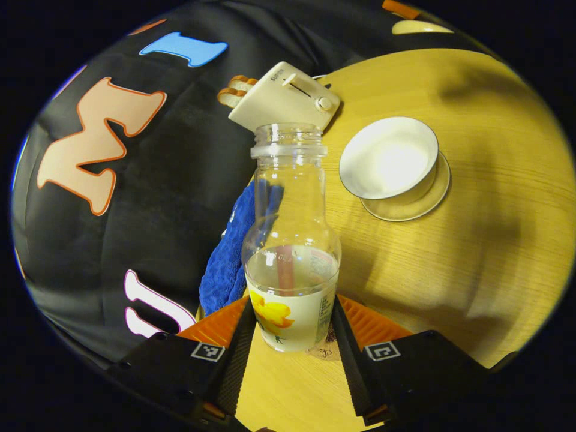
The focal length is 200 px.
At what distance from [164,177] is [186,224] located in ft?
0.47

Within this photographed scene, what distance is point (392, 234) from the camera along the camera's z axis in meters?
0.17

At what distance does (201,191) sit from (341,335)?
1.498 ft

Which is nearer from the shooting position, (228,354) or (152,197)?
(228,354)

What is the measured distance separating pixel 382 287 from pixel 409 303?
0.03 m

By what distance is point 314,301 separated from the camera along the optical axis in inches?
3.64

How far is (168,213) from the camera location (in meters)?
0.40

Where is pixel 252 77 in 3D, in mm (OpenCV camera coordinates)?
(-102, -437, 393)

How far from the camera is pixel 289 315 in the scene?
9.4 cm

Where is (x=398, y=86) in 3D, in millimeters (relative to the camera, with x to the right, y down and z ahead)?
(191, -262, 221)

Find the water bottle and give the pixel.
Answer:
(291,252)

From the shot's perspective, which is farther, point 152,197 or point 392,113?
point 152,197

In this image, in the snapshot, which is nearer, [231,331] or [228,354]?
[228,354]

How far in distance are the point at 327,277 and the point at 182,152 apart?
1.478ft

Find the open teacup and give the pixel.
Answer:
[388,158]

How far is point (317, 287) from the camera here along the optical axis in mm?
91

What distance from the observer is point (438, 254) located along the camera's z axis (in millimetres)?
122

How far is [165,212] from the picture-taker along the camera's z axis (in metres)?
0.40

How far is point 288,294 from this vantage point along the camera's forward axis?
8.9 cm
